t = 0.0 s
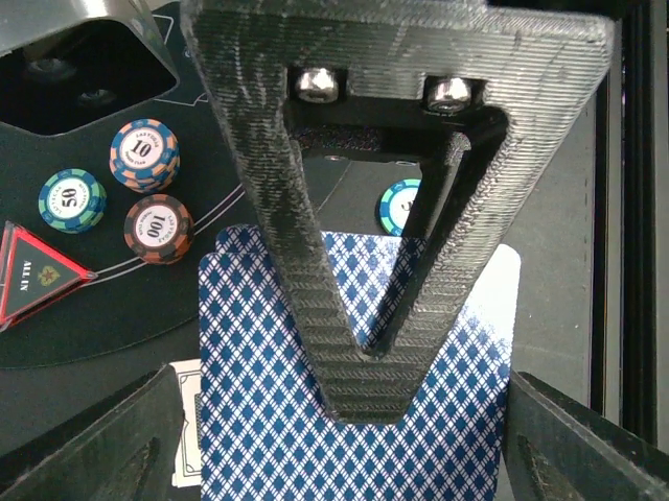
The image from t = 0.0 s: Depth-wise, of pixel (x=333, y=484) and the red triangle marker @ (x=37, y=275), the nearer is pixel (x=333, y=484).
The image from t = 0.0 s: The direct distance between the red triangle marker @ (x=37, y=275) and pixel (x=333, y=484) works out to 10.0in.
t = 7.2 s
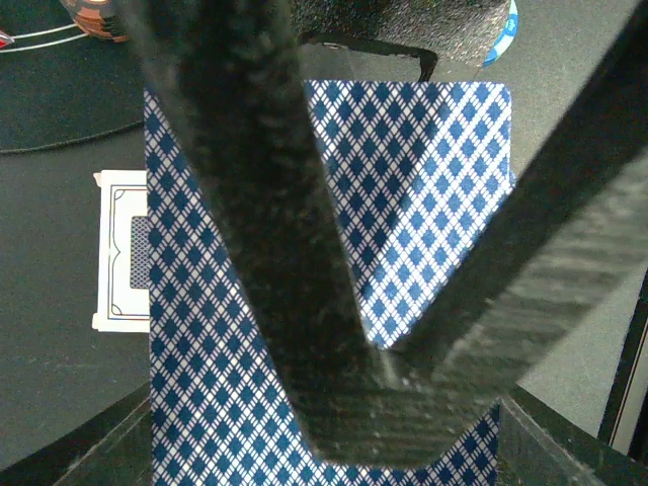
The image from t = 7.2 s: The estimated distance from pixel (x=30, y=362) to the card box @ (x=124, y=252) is 2.9in.
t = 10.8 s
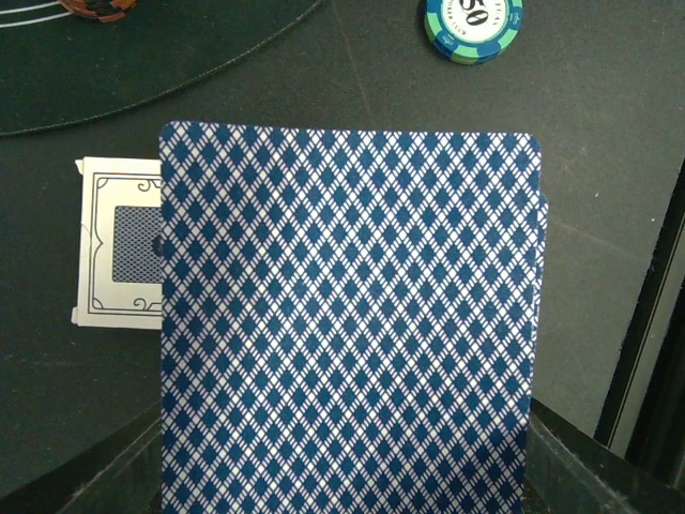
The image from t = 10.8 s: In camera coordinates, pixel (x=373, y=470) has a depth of 2.3in.
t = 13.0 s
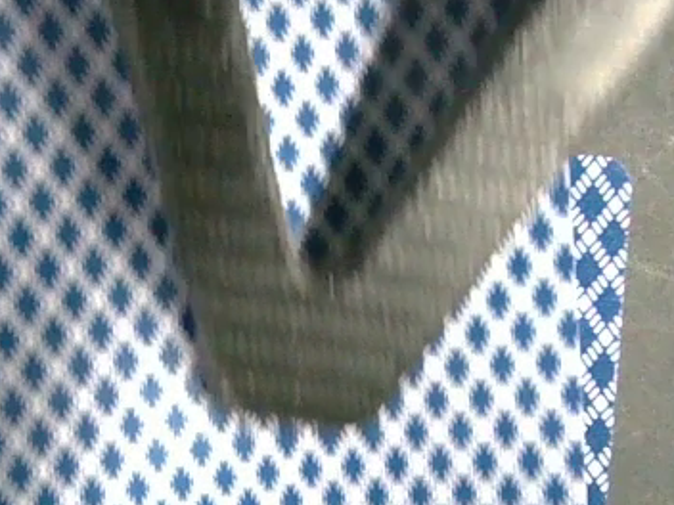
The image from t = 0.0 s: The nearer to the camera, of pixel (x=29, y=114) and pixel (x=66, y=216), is pixel (x=29, y=114).
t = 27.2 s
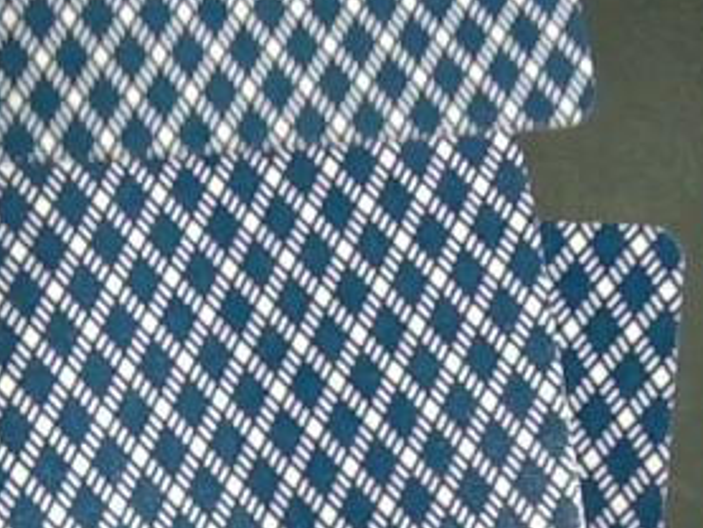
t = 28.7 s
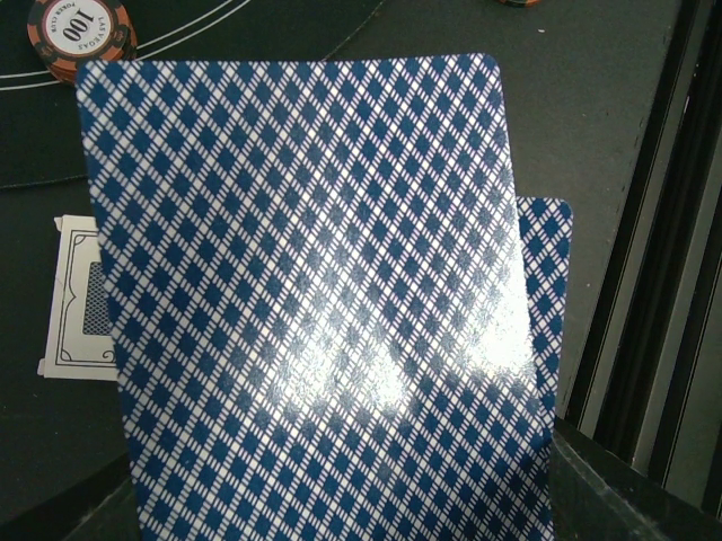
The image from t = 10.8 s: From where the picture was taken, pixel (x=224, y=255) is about 2.8in away.
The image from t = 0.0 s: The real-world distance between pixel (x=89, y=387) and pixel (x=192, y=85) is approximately 8.2in.
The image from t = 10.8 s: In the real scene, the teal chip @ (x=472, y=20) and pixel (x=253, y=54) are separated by 3.7in, point to point.
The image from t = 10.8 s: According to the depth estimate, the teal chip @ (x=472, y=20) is 6.8in from the camera.
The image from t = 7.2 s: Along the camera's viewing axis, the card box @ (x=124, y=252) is 6.1in out.
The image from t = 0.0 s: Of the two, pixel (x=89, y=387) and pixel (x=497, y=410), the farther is pixel (x=89, y=387).
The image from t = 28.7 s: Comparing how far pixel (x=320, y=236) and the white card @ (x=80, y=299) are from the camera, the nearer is pixel (x=320, y=236).
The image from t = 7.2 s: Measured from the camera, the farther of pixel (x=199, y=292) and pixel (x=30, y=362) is pixel (x=30, y=362).
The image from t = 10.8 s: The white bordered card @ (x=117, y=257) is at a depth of 6.2in.
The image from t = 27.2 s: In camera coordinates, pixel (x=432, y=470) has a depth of 3.0in.
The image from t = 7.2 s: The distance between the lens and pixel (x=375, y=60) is 6.9in.
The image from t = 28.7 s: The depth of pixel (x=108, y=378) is 6.7in.
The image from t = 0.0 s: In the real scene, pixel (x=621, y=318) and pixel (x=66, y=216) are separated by 13.6in, point to point.
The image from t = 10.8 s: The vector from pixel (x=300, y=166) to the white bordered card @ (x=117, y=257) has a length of 4.6in.
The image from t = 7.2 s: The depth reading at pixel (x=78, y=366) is 6.9in.
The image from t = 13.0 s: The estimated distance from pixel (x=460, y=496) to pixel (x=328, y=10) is 1.8in.
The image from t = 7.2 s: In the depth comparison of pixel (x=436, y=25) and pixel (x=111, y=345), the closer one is pixel (x=436, y=25).
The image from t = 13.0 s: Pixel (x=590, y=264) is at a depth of 3.2in.
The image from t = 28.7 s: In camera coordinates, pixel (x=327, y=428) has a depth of 2.7in.
